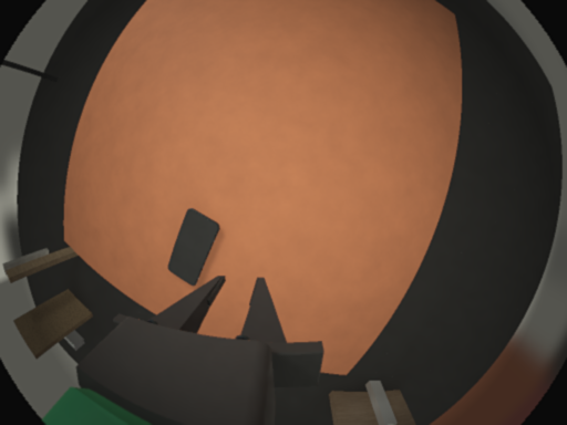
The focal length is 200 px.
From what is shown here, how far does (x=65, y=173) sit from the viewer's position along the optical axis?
1.001m

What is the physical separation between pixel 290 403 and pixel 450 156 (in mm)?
2104

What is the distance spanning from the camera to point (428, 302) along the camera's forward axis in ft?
3.408

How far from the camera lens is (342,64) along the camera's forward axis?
0.958 ft

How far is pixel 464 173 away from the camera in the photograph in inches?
35.97

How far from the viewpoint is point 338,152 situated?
31.6 centimetres

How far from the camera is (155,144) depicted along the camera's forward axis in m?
0.323

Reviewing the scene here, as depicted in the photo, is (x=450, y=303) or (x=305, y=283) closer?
(x=305, y=283)

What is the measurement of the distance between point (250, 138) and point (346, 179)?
0.578ft

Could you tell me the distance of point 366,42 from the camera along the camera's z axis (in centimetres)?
28.0

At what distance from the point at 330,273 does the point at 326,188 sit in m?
0.155

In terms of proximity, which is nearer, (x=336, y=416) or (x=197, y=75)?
(x=197, y=75)

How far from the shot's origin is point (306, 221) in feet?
1.095

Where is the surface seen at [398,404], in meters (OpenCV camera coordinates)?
(1.073, 1.799, 0.990)

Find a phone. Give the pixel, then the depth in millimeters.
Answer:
(193, 246), 338 millimeters

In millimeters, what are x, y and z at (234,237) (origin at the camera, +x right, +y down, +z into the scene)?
(-87, 44, 341)

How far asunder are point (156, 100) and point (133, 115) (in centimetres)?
7.1
